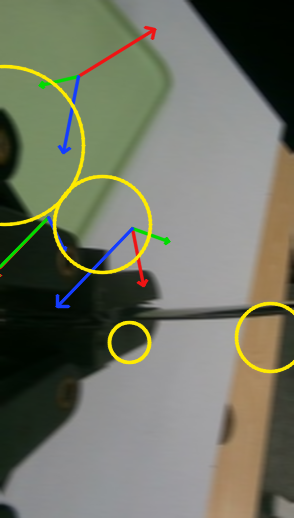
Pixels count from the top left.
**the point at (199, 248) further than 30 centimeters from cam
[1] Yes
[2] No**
[1]

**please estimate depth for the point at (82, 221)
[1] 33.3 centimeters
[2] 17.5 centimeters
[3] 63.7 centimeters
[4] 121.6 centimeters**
[1]

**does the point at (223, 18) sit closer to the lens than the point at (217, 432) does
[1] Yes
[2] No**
[2]

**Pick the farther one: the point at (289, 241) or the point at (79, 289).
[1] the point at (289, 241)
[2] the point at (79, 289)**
[1]

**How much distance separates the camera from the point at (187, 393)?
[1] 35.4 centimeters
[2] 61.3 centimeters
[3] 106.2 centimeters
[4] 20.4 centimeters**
[1]

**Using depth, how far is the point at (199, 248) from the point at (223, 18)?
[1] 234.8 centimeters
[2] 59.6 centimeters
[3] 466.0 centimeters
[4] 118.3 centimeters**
[2]

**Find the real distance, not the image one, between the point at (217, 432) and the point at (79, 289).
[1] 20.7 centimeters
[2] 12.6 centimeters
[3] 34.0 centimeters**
[3]

